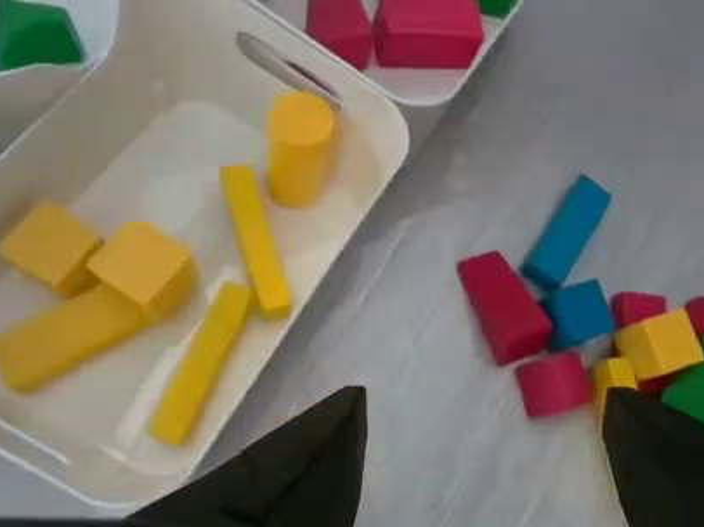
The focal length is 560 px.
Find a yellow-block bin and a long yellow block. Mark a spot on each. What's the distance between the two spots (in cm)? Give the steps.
Yellow-block bin: at (52, 340), depth ≈ 24.4 cm
Long yellow block: at (191, 387), depth ≈ 24.7 cm
Difference in the image plane ≈ 6.4 cm
Depth difference = 24.7 - 24.4 = 0.3 cm
Total distance = √(difference in the image plane² + depth difference²) = √(6.4² + 0.3²) = 6.4 cm
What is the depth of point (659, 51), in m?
0.416
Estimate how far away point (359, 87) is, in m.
0.247
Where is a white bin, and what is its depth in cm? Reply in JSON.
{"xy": [122, 155], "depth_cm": 28.8}
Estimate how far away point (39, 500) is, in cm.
24.4
